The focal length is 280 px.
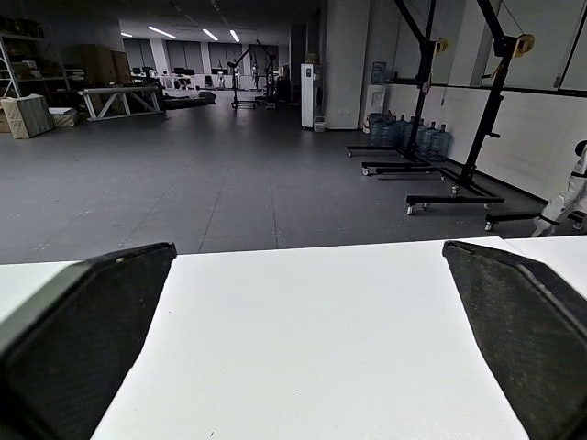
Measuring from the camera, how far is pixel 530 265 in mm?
65

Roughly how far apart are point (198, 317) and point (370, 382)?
20.5 cm

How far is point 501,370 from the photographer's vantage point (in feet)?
0.234

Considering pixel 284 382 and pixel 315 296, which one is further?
pixel 315 296

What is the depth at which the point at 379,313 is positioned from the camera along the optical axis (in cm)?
34.3

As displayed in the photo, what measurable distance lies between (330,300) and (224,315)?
0.441 ft

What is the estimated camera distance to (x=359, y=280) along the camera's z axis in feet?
1.301

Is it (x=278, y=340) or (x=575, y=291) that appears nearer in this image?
(x=575, y=291)

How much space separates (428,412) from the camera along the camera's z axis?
0.242 metres

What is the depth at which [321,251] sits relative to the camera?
46.2 cm

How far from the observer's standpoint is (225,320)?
0.330 meters

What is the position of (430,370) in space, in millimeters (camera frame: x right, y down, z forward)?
(124, 135, 277)

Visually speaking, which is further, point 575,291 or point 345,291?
point 345,291

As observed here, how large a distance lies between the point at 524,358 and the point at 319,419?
0.218m

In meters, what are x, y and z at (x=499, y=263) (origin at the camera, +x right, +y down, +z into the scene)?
(0.049, 0.007, 0.071)

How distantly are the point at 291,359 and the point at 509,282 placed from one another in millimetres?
256

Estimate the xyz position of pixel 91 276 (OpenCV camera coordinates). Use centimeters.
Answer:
(-4.7, 0.9, 6.2)

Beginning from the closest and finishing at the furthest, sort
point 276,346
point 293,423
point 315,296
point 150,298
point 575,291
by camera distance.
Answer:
point 575,291, point 150,298, point 293,423, point 276,346, point 315,296

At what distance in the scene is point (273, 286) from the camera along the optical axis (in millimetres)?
384

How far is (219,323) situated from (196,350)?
40 millimetres

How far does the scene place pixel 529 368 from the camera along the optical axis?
0.205 ft

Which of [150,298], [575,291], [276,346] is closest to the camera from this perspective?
[575,291]
